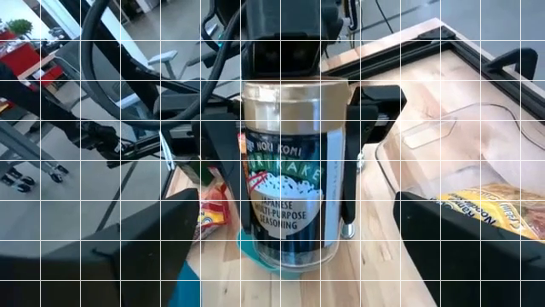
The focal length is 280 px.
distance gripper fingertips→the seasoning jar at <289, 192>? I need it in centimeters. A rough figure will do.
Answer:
approx 4 centimetres
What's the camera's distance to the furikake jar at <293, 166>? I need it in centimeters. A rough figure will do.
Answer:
The camera is 14 centimetres from the furikake jar at <293, 166>.
